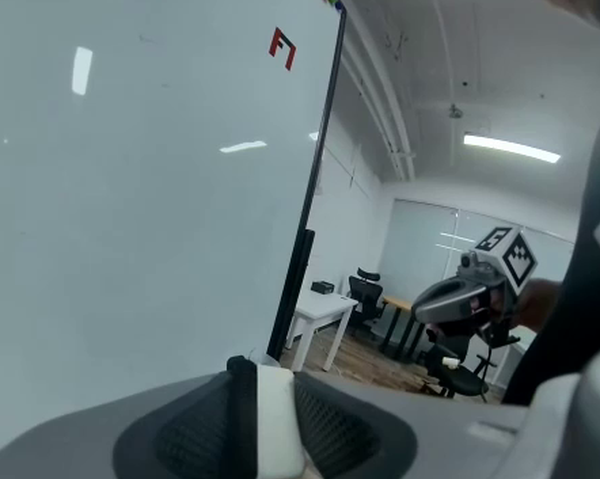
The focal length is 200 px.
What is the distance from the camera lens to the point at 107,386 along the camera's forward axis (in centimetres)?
11.8

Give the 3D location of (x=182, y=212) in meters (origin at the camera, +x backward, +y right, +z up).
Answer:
(-0.182, -0.114, 0.030)

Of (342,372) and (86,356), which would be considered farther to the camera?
(342,372)

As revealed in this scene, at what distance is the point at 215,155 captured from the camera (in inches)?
7.99

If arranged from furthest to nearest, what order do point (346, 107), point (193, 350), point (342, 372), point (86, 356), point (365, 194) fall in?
1. point (365, 194)
2. point (346, 107)
3. point (342, 372)
4. point (193, 350)
5. point (86, 356)

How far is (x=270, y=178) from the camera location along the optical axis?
282 mm

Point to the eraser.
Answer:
(274, 424)

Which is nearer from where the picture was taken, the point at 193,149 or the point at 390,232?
the point at 193,149

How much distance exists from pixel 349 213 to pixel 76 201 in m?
2.835

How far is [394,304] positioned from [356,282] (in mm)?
625

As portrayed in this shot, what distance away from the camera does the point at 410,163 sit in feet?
9.960

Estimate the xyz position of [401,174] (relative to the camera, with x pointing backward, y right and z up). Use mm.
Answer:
(-3387, 1702, 1108)

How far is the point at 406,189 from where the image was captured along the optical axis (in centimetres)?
347.5

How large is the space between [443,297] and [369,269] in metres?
3.311

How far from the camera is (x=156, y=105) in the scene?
5.59 inches

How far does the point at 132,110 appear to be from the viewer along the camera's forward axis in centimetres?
12.6

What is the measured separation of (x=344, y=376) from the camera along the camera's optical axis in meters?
1.809

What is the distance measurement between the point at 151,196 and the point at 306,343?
4.211 ft
